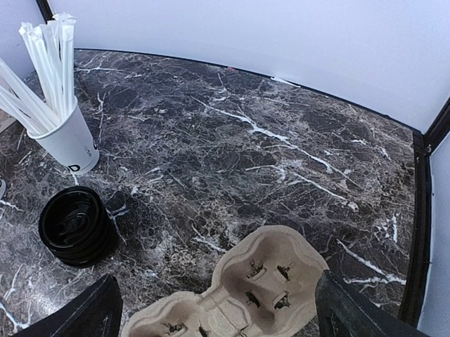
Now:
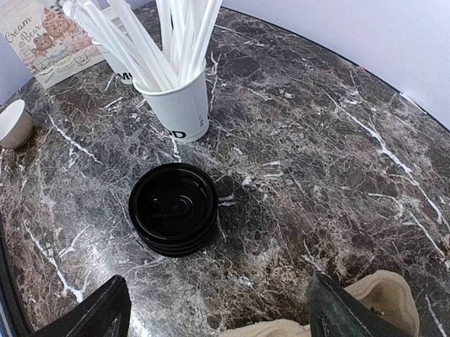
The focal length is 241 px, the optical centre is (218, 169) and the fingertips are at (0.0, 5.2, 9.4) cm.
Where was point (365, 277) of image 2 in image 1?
[247, 237]
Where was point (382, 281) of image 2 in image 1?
[266, 235]
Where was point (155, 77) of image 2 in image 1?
[43, 124]
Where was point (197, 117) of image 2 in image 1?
[83, 148]
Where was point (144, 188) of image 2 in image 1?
[48, 214]
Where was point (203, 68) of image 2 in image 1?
[75, 106]
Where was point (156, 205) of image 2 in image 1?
[60, 225]
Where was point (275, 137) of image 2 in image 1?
[153, 148]
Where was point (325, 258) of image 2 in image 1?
[216, 234]
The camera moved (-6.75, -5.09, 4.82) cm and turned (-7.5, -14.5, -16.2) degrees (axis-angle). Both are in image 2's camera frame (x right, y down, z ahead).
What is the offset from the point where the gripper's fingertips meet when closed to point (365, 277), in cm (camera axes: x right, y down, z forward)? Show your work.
In image 1: (247, 237)
Lens distortion: too large to triangulate
Depth ≈ 18.2 cm
Right of the camera ≈ 13.9 cm
Down from the camera ≈ 10.2 cm
From the fingertips = (right, down, depth) − fingertips = (13.9, 10.2, 18.2) − (0.0, 5.2, 9.4) = (13.9, 5.0, 8.8) cm
If I closed now, would that point be between the fingertips? no
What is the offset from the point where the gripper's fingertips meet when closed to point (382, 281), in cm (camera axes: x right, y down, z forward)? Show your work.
In image 1: (266, 235)
Lens distortion: too large to triangulate
Depth ≈ 17.8 cm
Right of the camera ≈ 15.8 cm
Down from the camera ≈ 10.8 cm
From the fingertips = (right, down, depth) − fingertips = (15.8, 10.8, 17.8) − (0.0, 5.2, 9.4) = (15.8, 5.6, 8.4) cm
If I closed now, would that point be between the fingertips? no
